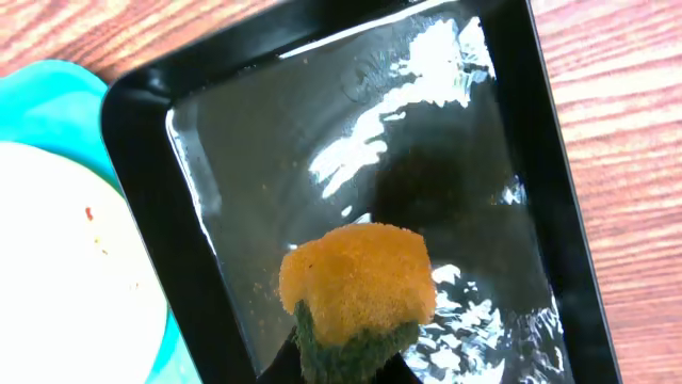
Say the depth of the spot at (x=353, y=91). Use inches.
Approx. 7 inches
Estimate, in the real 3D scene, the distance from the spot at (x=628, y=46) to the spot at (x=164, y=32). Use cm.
Approx. 23 centimetres
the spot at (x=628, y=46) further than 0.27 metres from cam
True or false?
False
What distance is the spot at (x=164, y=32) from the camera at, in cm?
Approx. 19 centimetres
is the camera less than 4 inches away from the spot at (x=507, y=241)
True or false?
False
